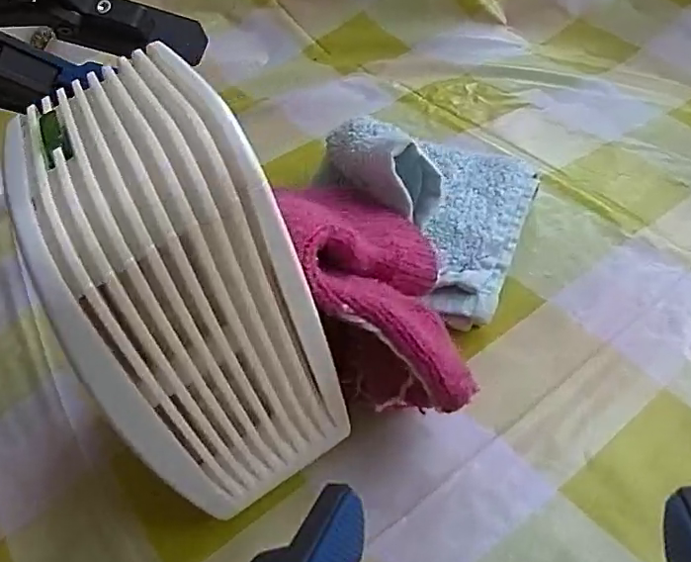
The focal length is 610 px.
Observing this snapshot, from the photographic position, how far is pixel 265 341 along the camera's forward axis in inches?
5.52

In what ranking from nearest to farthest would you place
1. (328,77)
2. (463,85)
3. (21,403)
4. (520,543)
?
(520,543)
(21,403)
(463,85)
(328,77)

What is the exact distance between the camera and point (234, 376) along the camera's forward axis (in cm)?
14.1

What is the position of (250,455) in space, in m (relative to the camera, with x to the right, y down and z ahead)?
(-0.027, 0.046, 0.161)

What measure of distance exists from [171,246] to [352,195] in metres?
0.122

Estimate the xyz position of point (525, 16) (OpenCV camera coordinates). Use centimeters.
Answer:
(12.0, -19.6, 40.2)

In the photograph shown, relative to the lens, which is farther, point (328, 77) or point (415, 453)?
point (328, 77)

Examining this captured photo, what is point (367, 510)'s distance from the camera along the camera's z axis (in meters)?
0.175

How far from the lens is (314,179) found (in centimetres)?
28.2

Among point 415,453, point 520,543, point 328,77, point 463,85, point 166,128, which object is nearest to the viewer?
point 166,128

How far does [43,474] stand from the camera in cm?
20.7

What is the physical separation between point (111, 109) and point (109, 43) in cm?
8.0

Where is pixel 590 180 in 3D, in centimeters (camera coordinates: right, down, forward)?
(11.4, -4.9, 27.0)

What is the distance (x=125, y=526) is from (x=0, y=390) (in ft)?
0.343

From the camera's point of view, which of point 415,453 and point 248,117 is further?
point 248,117

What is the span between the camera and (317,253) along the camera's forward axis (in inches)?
6.39

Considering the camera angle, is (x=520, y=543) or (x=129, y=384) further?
(x=520, y=543)

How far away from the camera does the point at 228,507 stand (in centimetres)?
16.9

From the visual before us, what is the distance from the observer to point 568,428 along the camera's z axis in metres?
0.180

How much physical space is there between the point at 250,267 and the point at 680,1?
0.396 meters

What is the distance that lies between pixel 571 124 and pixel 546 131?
0.018m

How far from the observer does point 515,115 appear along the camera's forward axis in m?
0.319

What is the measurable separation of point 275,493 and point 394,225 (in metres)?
0.095
